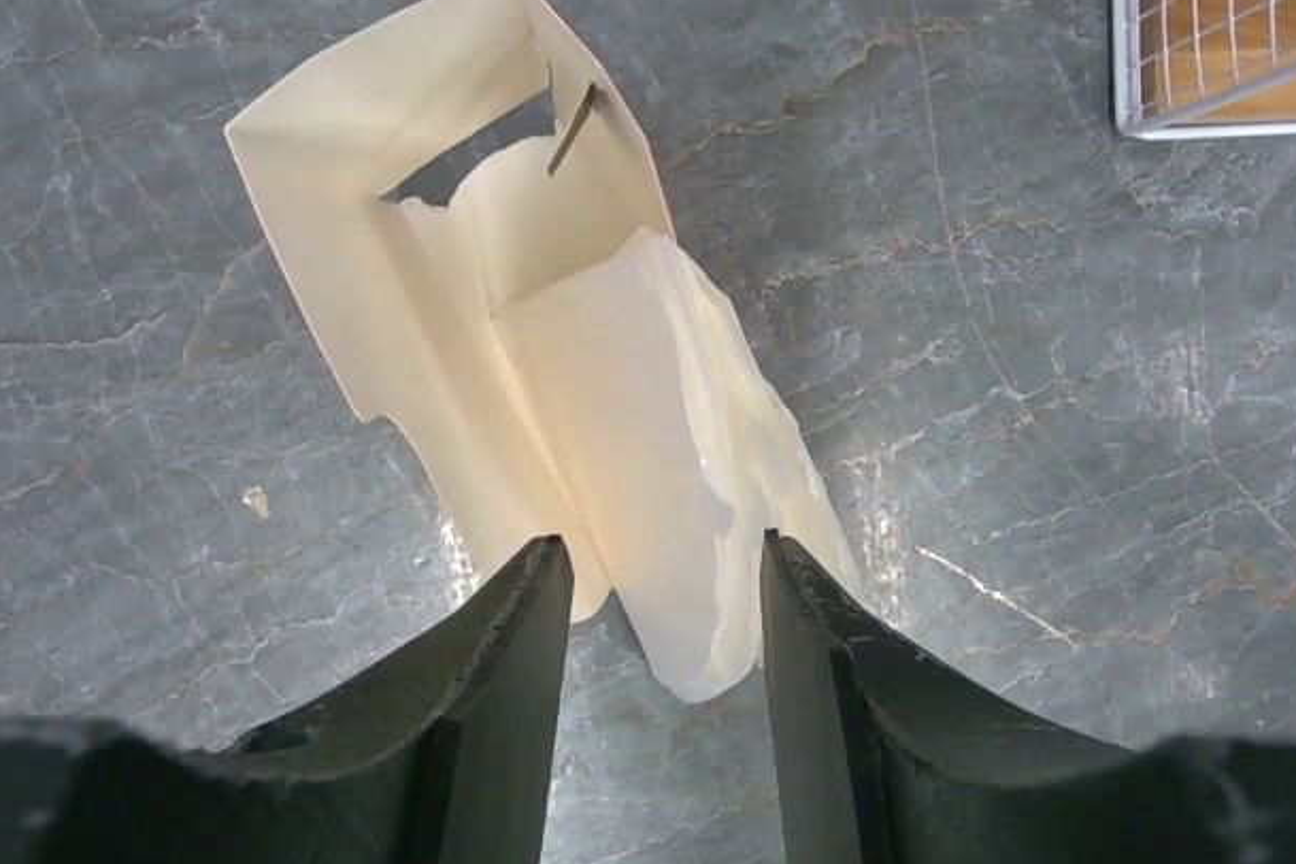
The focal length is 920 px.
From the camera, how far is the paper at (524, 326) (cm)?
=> Looking through the camera, the paper at (524, 326) is about 25.0cm away.
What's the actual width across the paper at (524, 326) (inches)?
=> The span of the paper at (524, 326) from edge to edge is 2.5in.
